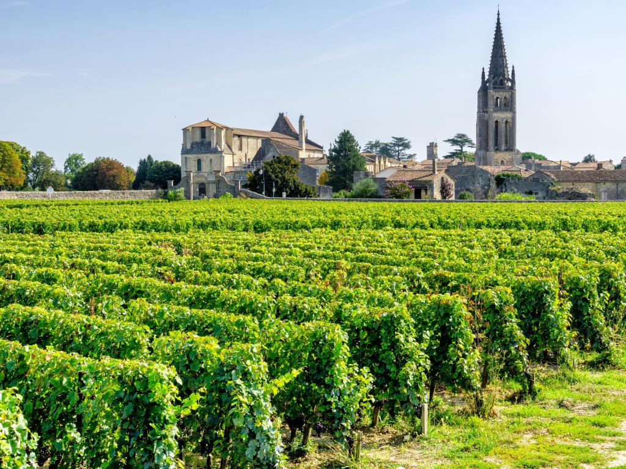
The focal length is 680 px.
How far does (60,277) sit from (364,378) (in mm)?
7462

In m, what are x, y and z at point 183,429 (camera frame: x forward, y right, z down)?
(8.21, -1.56, 2.34)

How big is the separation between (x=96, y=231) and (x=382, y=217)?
1369 cm

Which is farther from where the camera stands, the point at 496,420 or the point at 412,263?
the point at 412,263

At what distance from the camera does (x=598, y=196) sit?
238ft

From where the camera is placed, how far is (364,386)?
8320mm

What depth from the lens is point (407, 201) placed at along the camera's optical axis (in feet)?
183

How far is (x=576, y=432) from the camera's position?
9.03 meters

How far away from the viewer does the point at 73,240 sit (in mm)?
21453

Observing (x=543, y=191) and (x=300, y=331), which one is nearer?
(x=300, y=331)

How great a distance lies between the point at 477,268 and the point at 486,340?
351 centimetres

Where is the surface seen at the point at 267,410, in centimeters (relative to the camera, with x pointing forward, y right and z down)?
(714, -48, 184)

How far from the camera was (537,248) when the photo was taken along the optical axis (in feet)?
59.6

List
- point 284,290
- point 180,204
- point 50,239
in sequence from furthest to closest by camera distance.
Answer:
point 180,204 → point 50,239 → point 284,290

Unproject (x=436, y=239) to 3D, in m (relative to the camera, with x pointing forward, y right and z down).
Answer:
(20.75, 3.76, 0.16)

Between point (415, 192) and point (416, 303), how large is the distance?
64134mm

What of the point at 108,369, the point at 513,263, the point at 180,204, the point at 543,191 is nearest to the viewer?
the point at 108,369

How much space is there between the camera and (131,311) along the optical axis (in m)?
10.4

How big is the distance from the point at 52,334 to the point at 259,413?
372 centimetres

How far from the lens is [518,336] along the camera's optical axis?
10477mm

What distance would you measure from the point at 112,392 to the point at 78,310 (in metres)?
4.79

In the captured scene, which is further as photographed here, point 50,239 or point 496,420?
point 50,239

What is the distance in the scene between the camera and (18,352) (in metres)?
7.55
